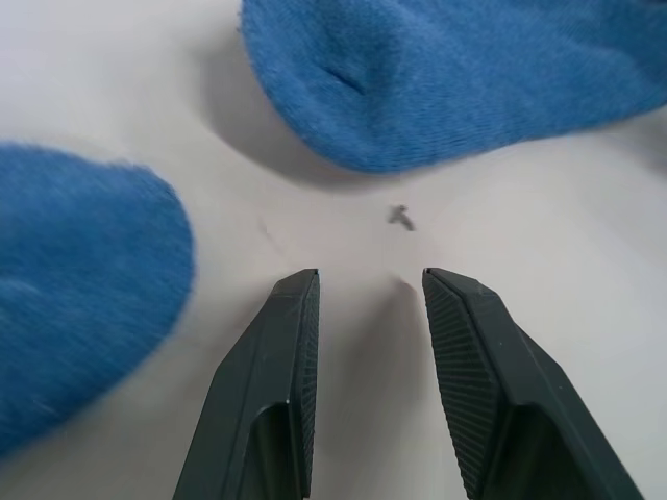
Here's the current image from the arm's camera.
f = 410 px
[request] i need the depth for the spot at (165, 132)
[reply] 11 centimetres
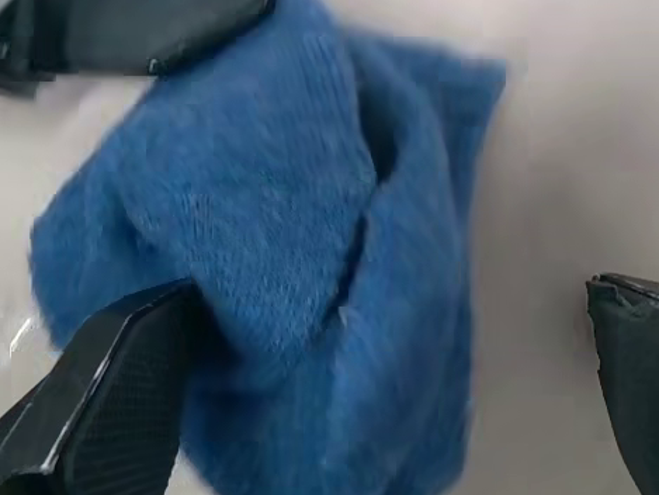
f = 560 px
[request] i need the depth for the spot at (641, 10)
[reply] 11 centimetres
